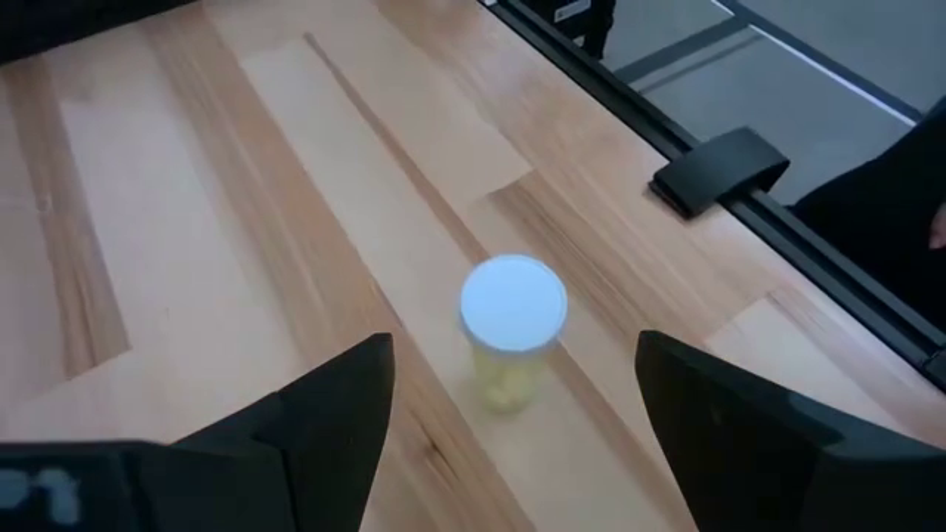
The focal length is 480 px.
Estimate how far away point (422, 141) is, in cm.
22.7
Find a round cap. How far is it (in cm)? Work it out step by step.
Position in the image: (513, 297)
Edge pixels: (460, 305), (566, 305)
Size in pixels = 566 - 460 = 106 px
Real size: about 2.5 cm
Depth = focal length * real size / size in pixels = 480 * 2.5 / 106 = 11.3 cm
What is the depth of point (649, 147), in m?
0.222
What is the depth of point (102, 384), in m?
0.168
